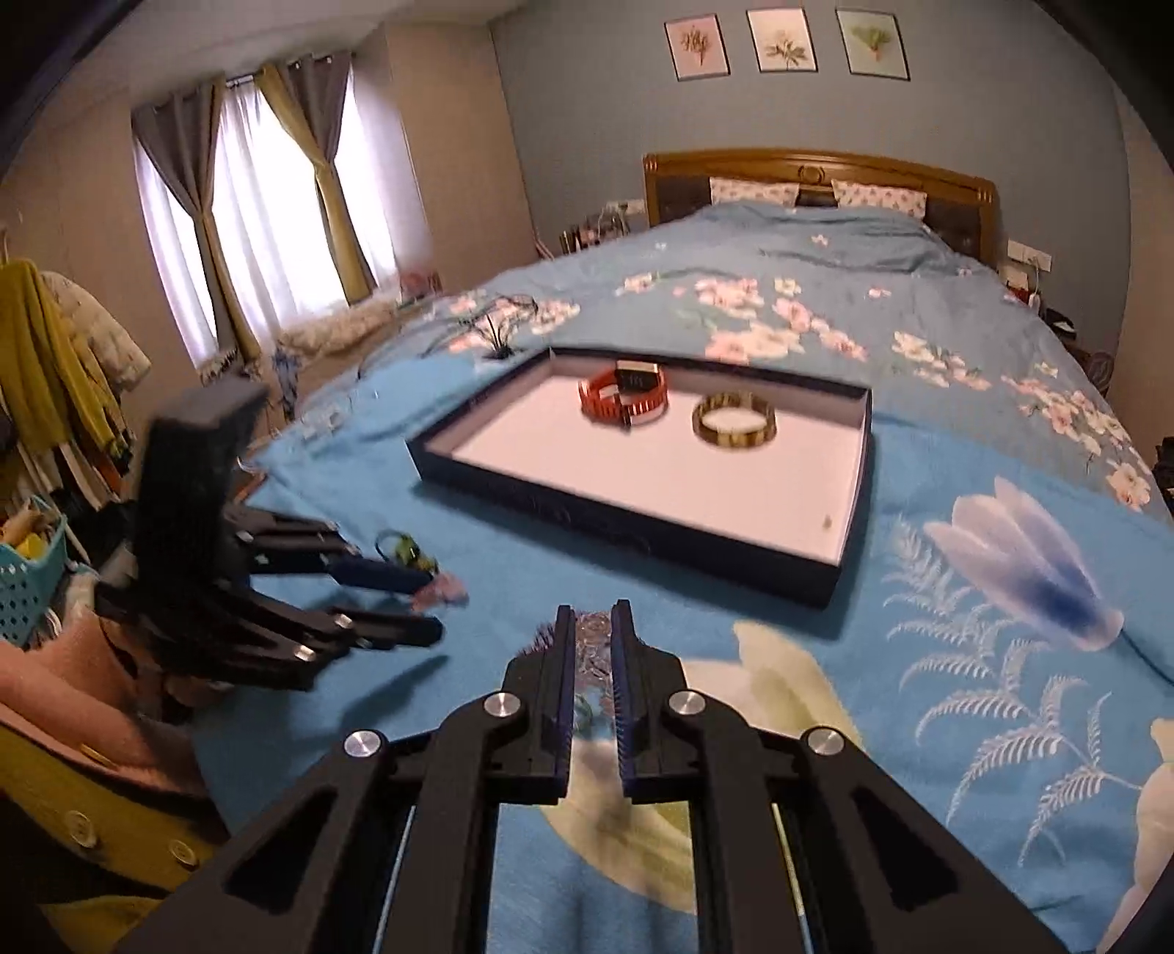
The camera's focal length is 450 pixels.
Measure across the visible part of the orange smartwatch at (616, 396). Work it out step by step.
Actual size ≈ 7.2 cm
Endpoints: (585, 413), (663, 373)
Size in the image = √((663 − 585)² + (413 − 373)²) = 88 px
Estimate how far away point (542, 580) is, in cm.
23.5
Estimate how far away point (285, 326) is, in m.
1.91
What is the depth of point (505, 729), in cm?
7.1
